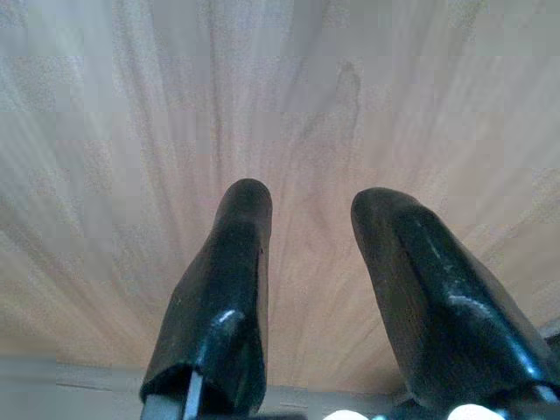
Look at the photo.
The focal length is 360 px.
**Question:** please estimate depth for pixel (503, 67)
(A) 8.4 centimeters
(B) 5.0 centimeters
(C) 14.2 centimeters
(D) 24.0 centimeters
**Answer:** (C)

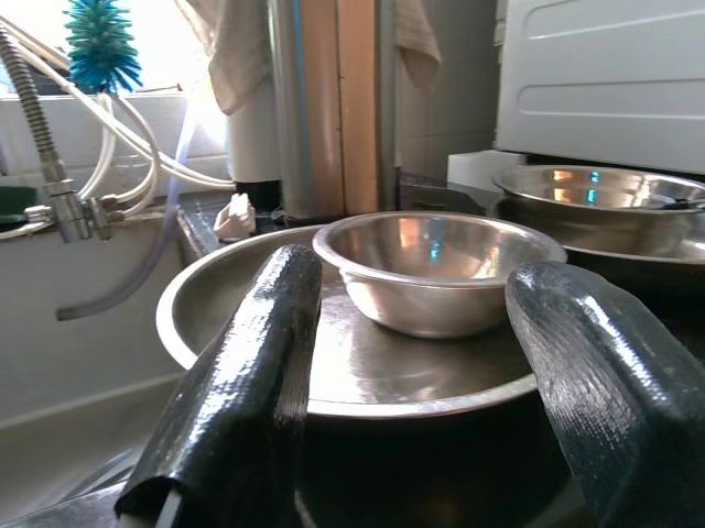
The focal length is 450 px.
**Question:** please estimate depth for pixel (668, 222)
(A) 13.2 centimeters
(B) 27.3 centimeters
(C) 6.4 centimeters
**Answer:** (B)

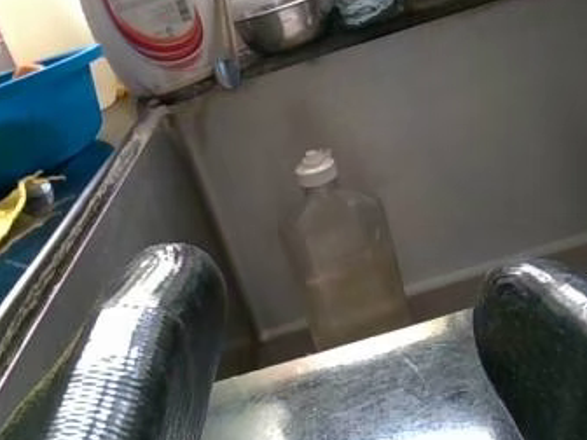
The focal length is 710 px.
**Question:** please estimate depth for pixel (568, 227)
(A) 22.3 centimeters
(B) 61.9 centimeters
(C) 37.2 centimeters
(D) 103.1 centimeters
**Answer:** (B)

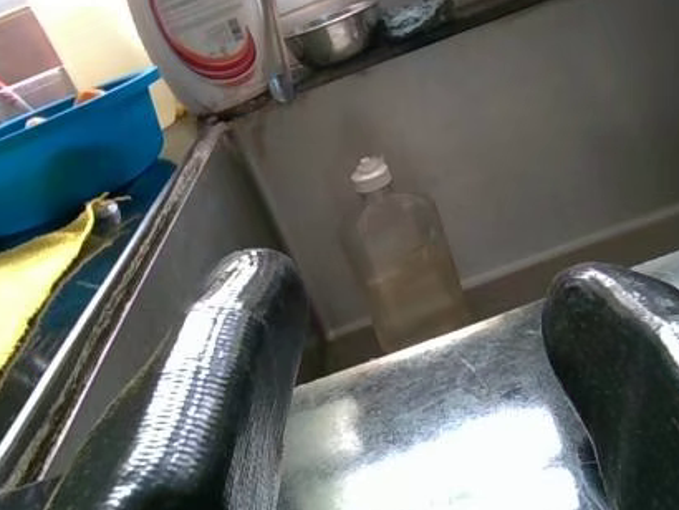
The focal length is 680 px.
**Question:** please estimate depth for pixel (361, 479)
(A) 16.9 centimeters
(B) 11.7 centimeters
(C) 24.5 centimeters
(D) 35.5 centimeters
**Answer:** (B)

